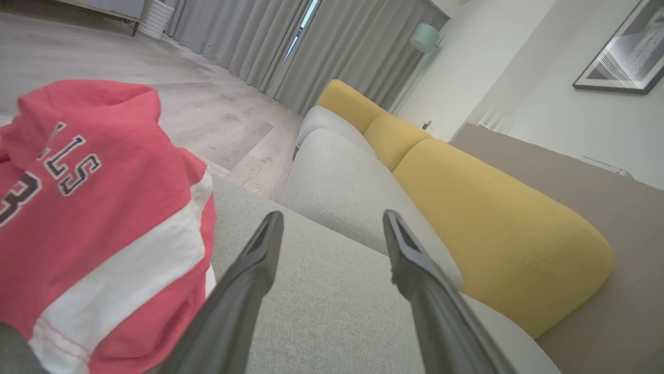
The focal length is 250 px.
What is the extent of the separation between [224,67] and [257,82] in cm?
43.2

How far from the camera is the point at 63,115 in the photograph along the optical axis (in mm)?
138

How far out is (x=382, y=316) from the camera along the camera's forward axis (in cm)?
31.6

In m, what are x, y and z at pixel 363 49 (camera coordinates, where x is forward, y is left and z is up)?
(3.228, -0.400, 1.925)

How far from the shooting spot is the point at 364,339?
10.62 inches

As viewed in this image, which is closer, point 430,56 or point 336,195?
point 336,195

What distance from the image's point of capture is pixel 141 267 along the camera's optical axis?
0.160 m

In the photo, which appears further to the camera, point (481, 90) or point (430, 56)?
point (430, 56)

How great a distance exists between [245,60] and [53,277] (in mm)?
3680

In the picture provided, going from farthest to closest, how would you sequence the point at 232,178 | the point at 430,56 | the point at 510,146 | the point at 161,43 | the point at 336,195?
the point at 430,56
the point at 161,43
the point at 510,146
the point at 232,178
the point at 336,195

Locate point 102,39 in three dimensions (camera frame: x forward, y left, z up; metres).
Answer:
(1.682, 1.610, 1.122)

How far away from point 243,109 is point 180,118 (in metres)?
0.861

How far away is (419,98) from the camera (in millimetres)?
2747

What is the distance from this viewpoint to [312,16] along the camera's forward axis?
305.0 cm

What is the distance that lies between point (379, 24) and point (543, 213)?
3.274 meters

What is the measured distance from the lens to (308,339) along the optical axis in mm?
235

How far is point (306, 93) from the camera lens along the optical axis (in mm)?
3417
